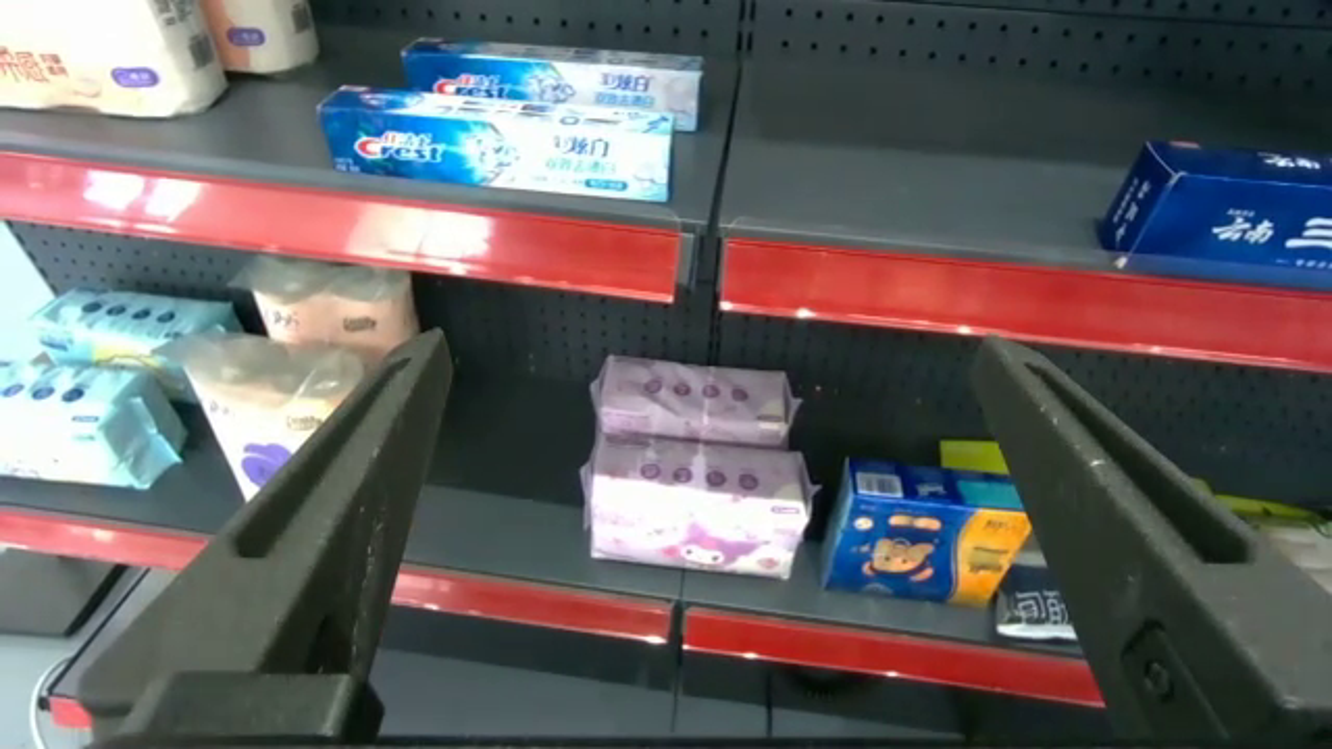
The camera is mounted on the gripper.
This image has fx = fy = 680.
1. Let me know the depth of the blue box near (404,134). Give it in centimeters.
I'd say 37.7 centimeters.
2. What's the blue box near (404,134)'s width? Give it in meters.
That'd be about 0.047 meters.
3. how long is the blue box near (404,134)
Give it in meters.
My estimate is 0.195 meters.
